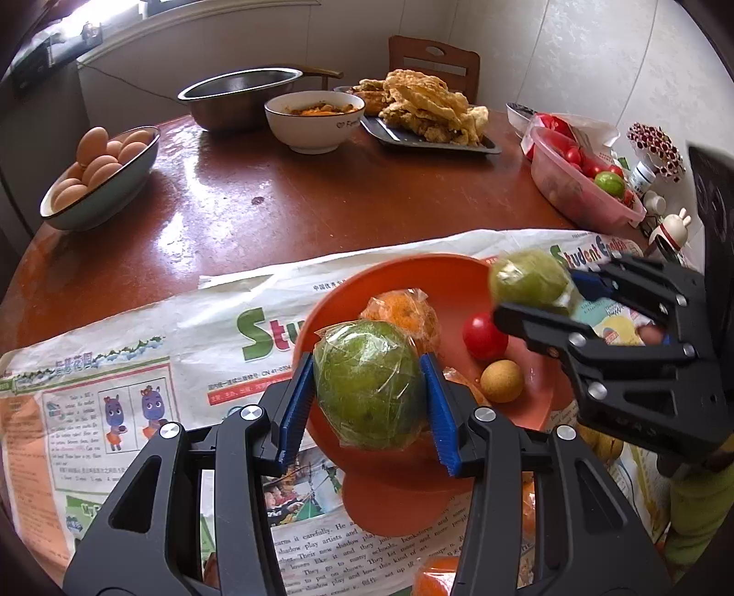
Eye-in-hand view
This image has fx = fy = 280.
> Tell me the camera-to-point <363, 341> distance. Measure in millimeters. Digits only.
101
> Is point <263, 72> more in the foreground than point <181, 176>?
No.
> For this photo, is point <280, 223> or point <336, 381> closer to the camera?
point <336, 381>
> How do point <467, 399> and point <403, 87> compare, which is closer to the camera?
point <467, 399>
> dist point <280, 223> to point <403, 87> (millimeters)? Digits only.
272
